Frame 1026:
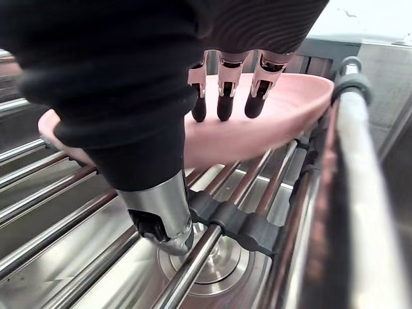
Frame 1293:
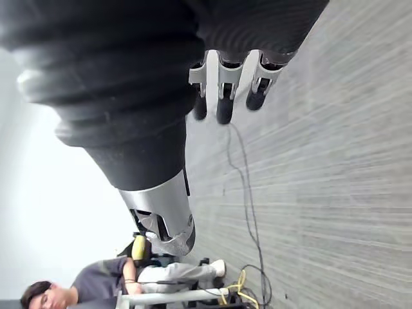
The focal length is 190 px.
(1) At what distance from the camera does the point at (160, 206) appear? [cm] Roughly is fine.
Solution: 9 cm
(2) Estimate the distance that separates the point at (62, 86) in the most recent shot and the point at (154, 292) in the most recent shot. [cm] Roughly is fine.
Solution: 138 cm
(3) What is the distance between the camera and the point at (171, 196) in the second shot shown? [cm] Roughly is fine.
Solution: 9 cm
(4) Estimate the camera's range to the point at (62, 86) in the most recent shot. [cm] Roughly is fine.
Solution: 4 cm
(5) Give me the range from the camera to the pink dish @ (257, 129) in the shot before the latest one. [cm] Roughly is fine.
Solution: 12 cm
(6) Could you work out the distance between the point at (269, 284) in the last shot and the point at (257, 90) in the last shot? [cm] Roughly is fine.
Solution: 106 cm
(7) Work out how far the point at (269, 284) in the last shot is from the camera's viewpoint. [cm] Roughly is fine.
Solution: 93 cm
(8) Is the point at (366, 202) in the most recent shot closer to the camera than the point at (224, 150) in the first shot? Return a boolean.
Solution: False
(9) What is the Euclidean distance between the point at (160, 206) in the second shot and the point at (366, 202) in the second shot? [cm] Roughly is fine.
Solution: 71 cm
